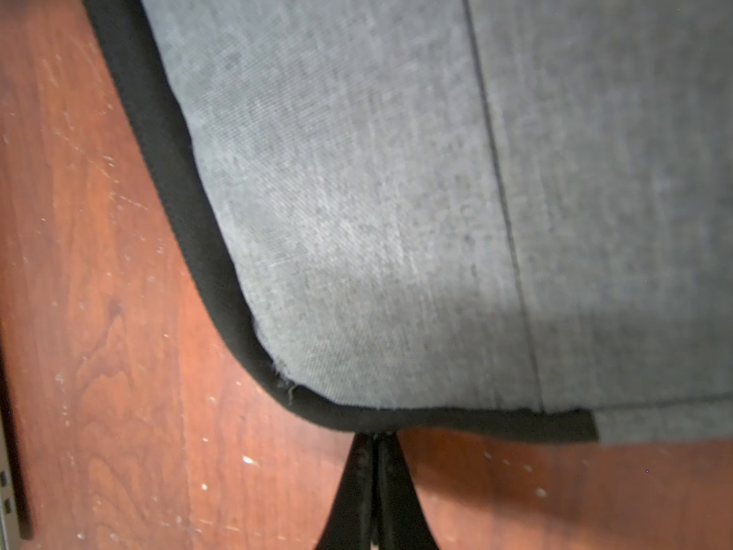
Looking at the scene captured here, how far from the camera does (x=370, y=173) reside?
0.070 meters

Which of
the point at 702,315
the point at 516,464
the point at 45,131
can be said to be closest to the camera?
the point at 702,315

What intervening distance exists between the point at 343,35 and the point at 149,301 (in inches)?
4.42

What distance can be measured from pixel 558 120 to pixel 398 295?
0.048m

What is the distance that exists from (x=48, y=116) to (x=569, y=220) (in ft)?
0.583

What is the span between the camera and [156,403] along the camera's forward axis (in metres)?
0.132

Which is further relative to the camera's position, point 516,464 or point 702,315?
point 516,464

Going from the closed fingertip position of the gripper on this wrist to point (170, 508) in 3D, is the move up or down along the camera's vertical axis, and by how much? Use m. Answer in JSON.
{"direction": "down", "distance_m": 0.045}

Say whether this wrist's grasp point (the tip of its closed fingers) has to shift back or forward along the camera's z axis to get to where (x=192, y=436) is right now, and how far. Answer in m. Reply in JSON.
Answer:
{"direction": "forward", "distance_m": 0.033}

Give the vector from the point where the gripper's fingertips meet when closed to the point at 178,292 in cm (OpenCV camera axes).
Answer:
(-7.4, -4.4, 2.2)

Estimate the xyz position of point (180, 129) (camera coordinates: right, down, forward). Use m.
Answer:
(-0.054, -0.040, 0.093)

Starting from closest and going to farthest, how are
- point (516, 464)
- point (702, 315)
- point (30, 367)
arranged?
point (702, 315)
point (516, 464)
point (30, 367)

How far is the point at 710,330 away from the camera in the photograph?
6.0 centimetres

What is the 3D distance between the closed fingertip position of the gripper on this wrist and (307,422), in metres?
0.029

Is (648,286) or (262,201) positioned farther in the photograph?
(262,201)

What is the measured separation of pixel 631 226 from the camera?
2.29 inches

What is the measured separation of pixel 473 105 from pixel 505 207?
2.0 centimetres

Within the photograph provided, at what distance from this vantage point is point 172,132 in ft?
0.307

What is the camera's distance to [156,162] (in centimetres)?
9.7

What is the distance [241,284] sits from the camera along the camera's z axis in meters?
0.099

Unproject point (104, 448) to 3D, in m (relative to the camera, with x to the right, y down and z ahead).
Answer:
(-0.118, 0.074, 0.147)

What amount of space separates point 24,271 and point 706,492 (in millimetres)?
251

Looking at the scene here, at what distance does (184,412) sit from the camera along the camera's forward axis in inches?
5.02

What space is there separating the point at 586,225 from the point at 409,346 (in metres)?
0.048

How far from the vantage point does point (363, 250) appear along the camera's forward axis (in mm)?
74

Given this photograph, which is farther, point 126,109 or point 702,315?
point 126,109

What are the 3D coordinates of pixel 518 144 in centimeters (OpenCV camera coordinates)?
(3.1, -2.4, 6.0)
